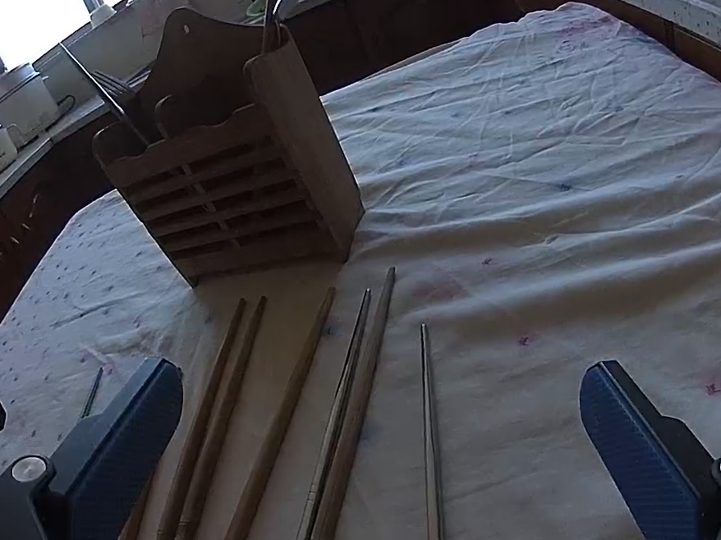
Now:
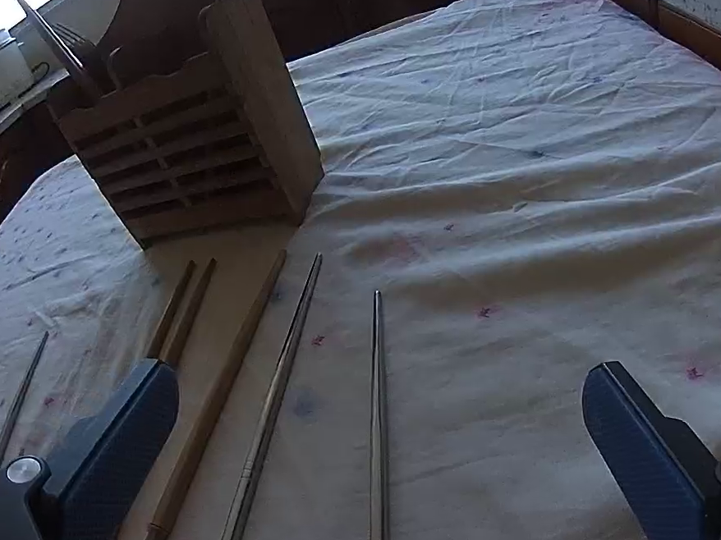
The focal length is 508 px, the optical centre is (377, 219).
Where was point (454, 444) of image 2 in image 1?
[500, 461]
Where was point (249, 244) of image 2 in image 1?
[297, 282]
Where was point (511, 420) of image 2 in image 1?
[550, 438]
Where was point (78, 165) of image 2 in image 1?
[117, 203]
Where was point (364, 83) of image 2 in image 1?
[396, 118]
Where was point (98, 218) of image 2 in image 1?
[143, 256]
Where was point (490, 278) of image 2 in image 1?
[527, 309]
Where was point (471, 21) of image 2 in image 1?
[495, 51]
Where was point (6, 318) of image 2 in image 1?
[57, 355]
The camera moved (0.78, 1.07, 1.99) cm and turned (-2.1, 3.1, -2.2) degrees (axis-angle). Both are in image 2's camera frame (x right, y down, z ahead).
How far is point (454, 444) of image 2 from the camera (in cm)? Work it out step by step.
Match in image 1: (500, 461)
Lens distortion: too large to triangulate
Depth ≈ 16.3 cm
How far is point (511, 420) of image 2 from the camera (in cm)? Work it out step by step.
Match in image 1: (550, 438)
Lens distortion: too large to triangulate
Depth ≈ 16.2 cm
